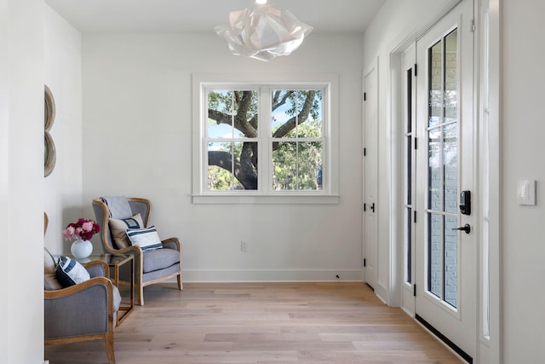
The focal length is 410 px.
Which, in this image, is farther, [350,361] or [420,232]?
[420,232]

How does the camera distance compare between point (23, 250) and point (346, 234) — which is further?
point (346, 234)

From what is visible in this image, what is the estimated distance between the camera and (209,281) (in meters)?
4.68

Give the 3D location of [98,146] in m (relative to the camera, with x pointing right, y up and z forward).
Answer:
(-2.00, 0.41, 4.66)

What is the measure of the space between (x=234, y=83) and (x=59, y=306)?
10.2 feet

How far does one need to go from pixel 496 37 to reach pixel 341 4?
7.42ft

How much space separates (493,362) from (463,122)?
1411 mm

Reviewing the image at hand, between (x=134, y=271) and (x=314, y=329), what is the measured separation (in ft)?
5.88

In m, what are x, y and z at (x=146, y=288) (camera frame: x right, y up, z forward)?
(-1.38, -1.17, 4.44)

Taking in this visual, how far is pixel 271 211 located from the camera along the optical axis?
15.5 ft

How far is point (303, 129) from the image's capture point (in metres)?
4.86

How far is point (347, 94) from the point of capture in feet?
15.5

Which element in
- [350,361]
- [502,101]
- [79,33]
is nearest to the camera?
[502,101]

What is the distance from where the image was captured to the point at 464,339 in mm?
2592

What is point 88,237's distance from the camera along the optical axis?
345 centimetres

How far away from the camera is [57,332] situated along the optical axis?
8.03 feet

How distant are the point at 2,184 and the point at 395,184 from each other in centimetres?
303

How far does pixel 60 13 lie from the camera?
13.5 ft

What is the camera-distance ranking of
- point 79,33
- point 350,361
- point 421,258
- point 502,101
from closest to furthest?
point 502,101 → point 350,361 → point 421,258 → point 79,33

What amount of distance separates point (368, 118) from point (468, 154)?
2.02 meters

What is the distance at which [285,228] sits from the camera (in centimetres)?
473

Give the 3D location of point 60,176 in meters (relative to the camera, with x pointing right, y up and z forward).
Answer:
(-2.19, 0.05, 4.20)

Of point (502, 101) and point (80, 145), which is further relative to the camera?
point (80, 145)
